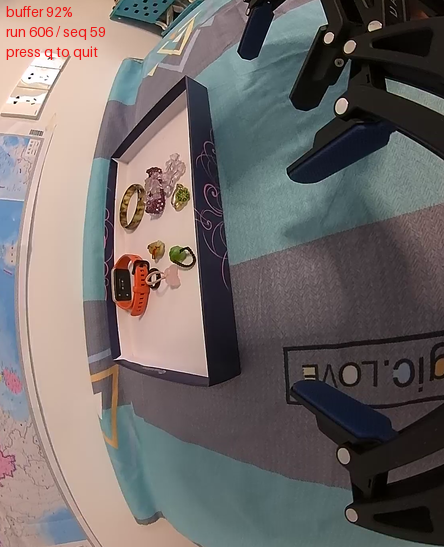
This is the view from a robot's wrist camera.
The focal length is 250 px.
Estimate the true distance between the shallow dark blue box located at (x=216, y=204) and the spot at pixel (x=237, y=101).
It's about 0.108m.
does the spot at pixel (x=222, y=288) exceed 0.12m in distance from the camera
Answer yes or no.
Yes.
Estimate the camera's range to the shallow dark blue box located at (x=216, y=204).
Estimated at 0.188m.
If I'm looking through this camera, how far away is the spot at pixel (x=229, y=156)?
Its depth is about 0.192m.
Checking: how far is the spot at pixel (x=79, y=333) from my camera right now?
About 0.322m.
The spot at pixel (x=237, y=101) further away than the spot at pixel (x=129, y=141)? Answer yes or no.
No.
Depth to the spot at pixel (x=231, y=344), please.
Depth: 0.170m.
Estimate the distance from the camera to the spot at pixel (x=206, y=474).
0.191m.
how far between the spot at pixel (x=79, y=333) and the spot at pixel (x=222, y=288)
roughly 0.274m
